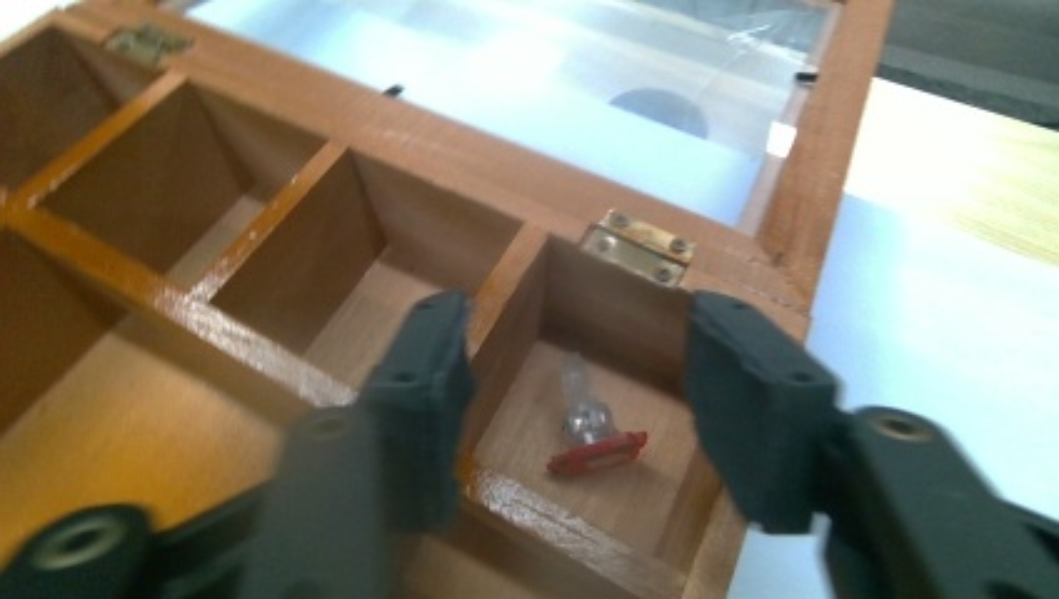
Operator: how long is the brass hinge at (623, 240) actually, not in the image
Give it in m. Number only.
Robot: 0.025
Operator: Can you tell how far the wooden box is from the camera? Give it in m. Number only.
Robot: 0.202
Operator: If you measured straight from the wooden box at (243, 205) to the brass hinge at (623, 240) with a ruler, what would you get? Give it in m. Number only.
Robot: 0.148
